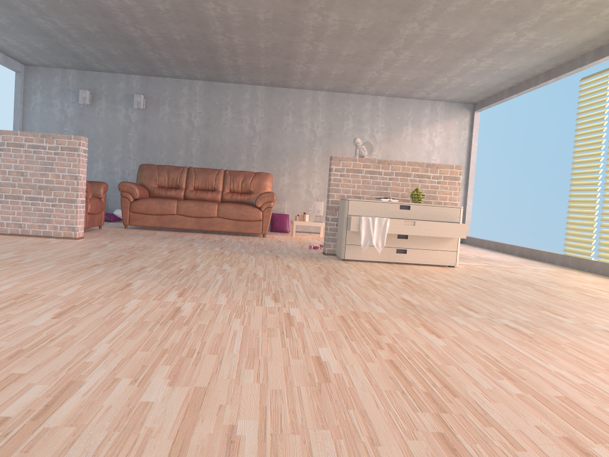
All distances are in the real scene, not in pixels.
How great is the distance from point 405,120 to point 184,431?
8.61m

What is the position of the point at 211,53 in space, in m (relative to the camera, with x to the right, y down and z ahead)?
(-1.27, -2.38, 7.17)

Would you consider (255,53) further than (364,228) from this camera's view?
Yes

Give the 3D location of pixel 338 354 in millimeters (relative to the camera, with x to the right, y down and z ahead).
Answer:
(127, 468, 1961)

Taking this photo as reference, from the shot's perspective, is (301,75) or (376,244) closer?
(376,244)

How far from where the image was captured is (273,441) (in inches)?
48.1

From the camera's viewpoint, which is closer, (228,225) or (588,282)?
(588,282)

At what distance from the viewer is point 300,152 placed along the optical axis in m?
9.15

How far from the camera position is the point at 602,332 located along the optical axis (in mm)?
2662

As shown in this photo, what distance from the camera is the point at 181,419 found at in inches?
51.2

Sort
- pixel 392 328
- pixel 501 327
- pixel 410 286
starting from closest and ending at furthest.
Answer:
1. pixel 392 328
2. pixel 501 327
3. pixel 410 286

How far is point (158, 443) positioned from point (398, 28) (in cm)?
536

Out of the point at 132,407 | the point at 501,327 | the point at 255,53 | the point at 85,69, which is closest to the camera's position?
the point at 132,407

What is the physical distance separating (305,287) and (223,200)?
4.77m

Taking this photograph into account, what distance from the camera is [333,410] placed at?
4.67 feet

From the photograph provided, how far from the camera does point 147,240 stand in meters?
5.83

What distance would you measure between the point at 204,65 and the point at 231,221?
2.44 m

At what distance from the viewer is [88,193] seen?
20.7ft

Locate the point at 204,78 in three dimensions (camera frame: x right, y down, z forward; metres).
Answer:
(-1.66, -2.49, 8.79)

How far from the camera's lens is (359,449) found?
1209 millimetres

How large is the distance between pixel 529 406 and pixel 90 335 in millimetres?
1533

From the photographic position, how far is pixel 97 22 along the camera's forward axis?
6.17 m

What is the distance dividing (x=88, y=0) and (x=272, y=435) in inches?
218
